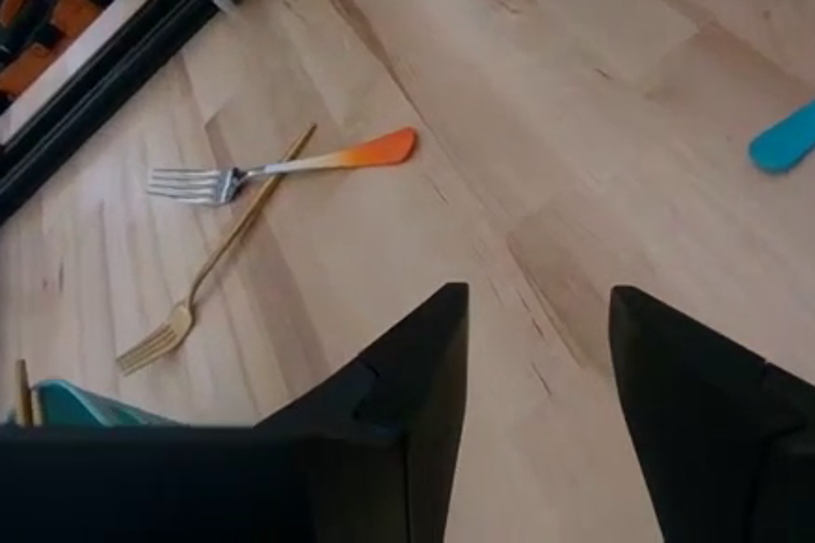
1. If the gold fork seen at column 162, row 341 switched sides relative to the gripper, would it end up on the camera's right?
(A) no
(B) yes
(B) yes
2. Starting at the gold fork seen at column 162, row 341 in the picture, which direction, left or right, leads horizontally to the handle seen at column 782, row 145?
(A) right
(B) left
(A) right
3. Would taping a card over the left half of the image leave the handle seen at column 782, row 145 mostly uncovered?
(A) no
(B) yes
(B) yes
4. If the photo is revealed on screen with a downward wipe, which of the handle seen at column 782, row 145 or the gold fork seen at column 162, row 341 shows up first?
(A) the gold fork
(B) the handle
(B) the handle
